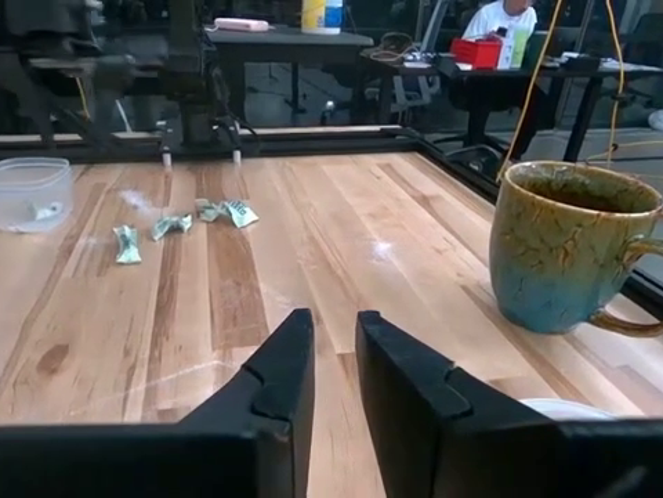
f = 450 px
- In which direction and by how much should the end effector translate sideways to align with the cup @ [576, 212]? No need to be exact.
- right by 165 millimetres
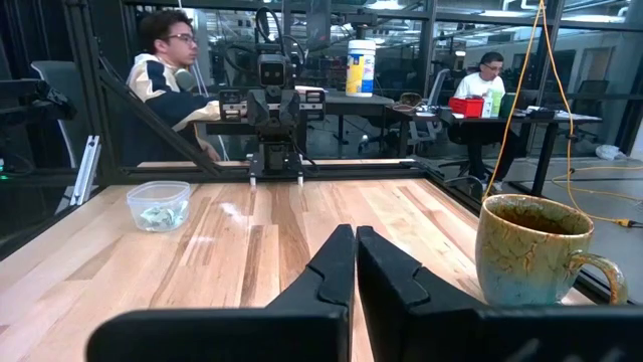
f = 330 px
- In which direction and by how much should the end effector translate sideways to align with the cup? No need to be exact.
- right by 180 millimetres
